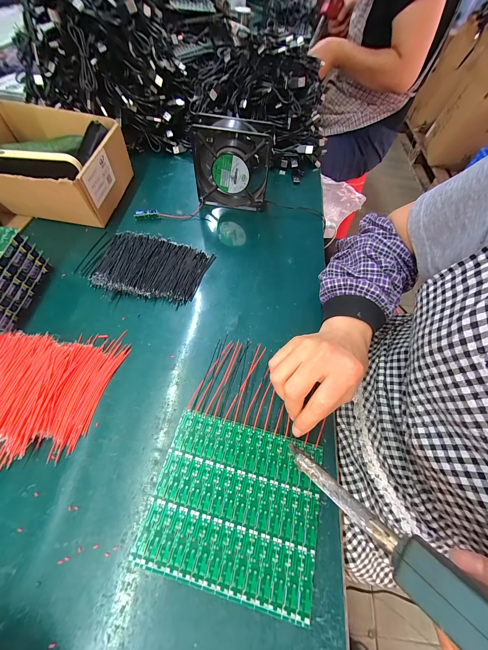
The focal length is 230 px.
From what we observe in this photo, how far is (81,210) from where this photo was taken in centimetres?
35.7

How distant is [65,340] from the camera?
296 millimetres

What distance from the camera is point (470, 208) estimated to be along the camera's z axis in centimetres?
22.9

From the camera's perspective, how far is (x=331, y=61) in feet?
2.30

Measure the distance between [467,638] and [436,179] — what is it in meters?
2.16

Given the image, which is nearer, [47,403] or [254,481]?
[254,481]

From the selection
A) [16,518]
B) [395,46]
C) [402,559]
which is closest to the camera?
[402,559]

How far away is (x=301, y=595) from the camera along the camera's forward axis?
0.604 feet

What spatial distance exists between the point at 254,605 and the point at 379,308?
0.31 meters

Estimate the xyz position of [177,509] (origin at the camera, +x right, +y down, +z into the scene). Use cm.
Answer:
(-6.0, 16.6, 20.8)

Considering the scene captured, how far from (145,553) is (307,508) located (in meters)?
0.14

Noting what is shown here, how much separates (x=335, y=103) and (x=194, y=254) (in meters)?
0.90

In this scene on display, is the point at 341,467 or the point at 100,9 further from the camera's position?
the point at 100,9

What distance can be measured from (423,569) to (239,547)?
0.14 metres

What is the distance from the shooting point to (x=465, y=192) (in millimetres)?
232

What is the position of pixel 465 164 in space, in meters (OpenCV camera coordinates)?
(1.406, -1.019, 1.464)

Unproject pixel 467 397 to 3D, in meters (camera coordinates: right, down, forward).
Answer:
(0.171, 0.056, 0.176)

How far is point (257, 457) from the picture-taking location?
0.757ft

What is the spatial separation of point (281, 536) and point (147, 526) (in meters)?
0.12

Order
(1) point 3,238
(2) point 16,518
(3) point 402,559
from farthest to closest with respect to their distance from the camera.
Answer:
1. (1) point 3,238
2. (2) point 16,518
3. (3) point 402,559

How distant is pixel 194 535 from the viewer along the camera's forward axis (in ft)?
0.66

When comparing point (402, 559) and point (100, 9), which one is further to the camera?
point (100, 9)

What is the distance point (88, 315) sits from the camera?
1.022ft
